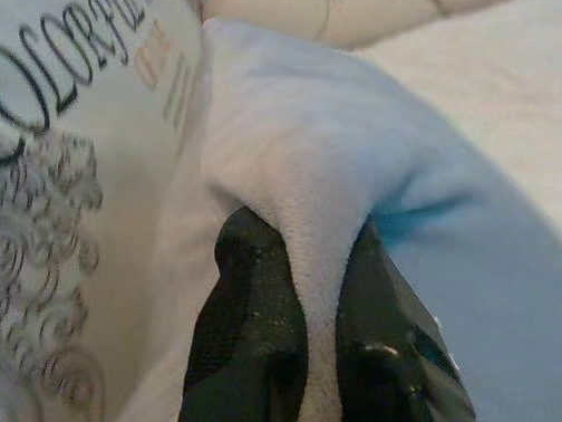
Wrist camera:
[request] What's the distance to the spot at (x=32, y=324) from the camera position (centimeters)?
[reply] 20.7 cm
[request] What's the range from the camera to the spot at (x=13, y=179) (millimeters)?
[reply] 226 mm
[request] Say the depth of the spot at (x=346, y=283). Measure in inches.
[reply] 2.6 in
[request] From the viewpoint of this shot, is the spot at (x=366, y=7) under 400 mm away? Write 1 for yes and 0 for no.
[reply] 0
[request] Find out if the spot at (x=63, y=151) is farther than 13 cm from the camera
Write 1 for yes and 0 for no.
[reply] 1
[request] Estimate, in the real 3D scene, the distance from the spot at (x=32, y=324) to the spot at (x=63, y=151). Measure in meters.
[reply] 0.110 m
